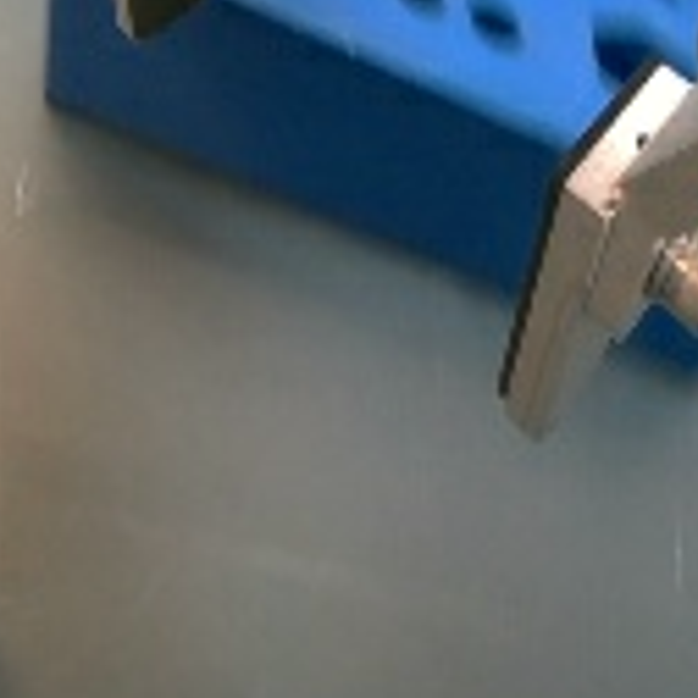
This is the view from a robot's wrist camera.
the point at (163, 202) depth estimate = 0.266 metres
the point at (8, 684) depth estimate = 0.181 metres
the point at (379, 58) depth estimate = 0.249 metres
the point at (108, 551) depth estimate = 0.204 metres
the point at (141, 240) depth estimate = 0.256 metres
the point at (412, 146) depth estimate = 0.263 metres
